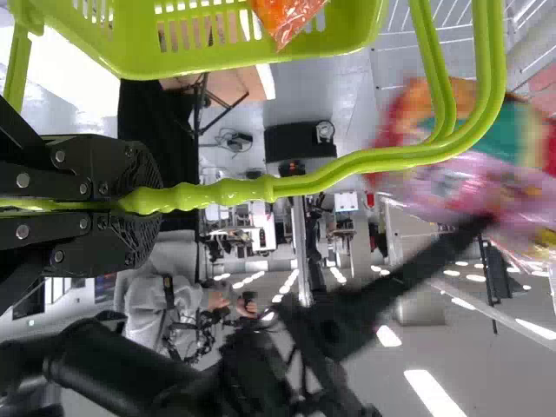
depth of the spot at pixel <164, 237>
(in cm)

The camera is 176 centimetres from the spot at pixel <164, 237>.

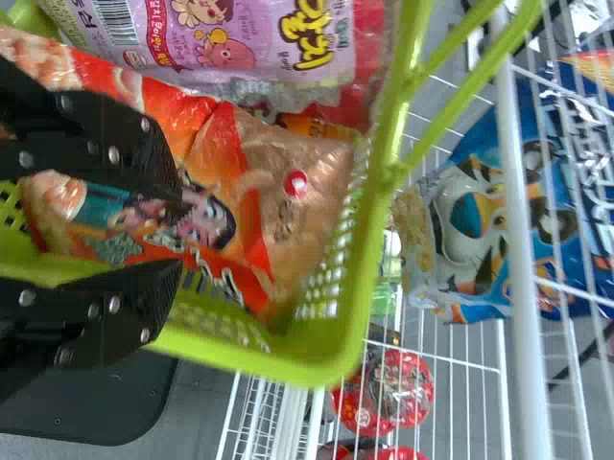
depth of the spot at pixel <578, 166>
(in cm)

The camera is 35 centimetres from the spot at pixel <578, 166>.

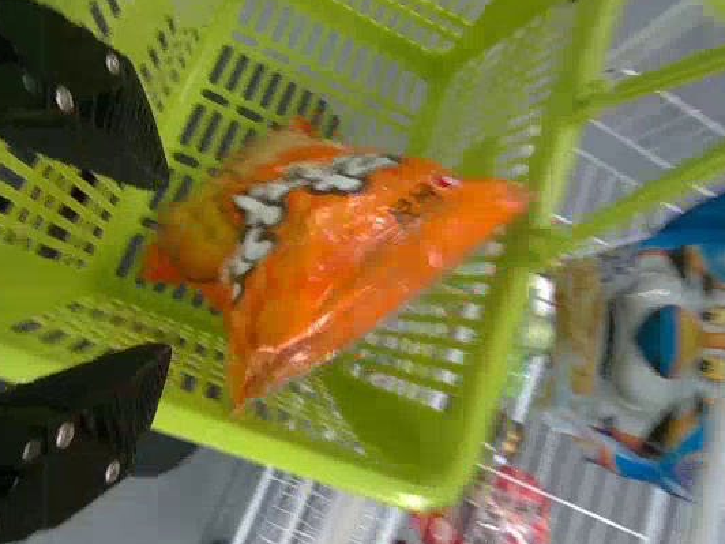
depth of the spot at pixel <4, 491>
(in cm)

The camera is 11 centimetres from the spot at pixel <4, 491>.

